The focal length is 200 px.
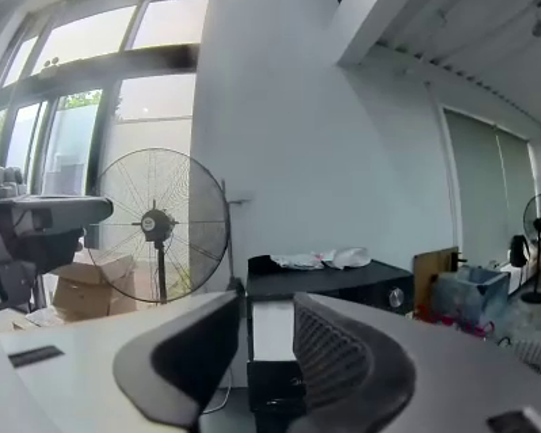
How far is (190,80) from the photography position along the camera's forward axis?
5.344 feet

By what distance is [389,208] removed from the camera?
1.485 meters

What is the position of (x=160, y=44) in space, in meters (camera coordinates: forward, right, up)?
(1.559, -1.158, 1.785)

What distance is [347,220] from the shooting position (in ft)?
4.692

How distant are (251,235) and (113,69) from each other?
215.6cm

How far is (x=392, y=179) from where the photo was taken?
4.907ft

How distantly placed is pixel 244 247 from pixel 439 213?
1.737 m

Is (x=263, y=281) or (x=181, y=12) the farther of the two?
(x=181, y=12)

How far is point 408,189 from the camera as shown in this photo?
4.984ft

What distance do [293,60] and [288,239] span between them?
143.1 cm

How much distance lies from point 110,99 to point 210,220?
5.386 feet

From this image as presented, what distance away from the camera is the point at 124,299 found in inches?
45.95

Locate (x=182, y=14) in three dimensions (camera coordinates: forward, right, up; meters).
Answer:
(1.592, -1.013, 2.294)

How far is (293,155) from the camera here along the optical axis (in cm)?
138.3

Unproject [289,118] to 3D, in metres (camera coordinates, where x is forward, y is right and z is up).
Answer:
(1.385, 0.141, 0.708)

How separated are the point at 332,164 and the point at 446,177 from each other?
4.123 feet

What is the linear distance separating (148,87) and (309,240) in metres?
2.024

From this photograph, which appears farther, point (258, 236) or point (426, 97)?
point (426, 97)

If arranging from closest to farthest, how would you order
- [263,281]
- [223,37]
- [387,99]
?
[263,281] → [223,37] → [387,99]

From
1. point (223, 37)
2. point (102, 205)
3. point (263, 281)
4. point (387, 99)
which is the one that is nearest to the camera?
point (102, 205)

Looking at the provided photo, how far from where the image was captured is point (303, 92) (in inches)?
55.37

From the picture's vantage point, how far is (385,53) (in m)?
1.444

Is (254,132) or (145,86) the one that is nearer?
(254,132)
